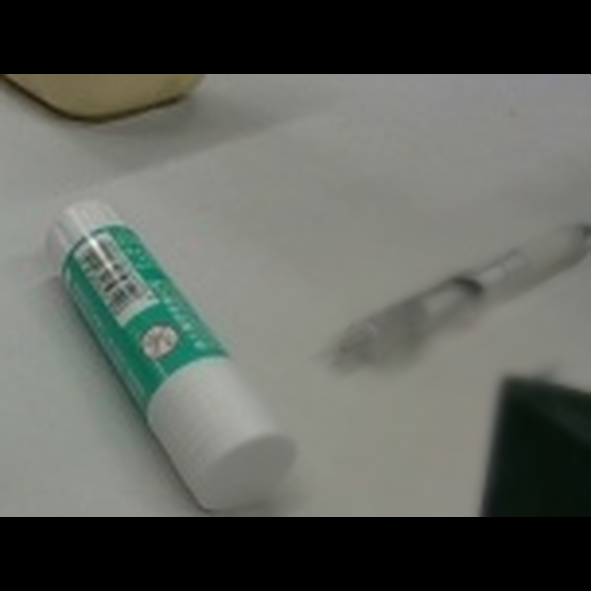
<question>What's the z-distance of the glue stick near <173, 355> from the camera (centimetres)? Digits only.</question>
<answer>19.9</answer>
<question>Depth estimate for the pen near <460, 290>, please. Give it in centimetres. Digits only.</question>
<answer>28.8</answer>
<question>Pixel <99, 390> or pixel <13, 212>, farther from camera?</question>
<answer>pixel <13, 212></answer>
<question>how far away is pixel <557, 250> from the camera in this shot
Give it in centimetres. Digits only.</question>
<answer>33.3</answer>
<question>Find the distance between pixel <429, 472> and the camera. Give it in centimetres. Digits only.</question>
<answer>22.9</answer>
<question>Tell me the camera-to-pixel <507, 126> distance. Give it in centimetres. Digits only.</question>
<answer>44.1</answer>
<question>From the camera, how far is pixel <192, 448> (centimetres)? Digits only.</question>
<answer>18.7</answer>
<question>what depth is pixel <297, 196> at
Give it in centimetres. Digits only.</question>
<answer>33.1</answer>
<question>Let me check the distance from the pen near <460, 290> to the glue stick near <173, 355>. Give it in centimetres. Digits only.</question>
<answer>12.0</answer>
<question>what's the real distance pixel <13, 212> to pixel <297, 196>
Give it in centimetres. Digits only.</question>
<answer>11.0</answer>
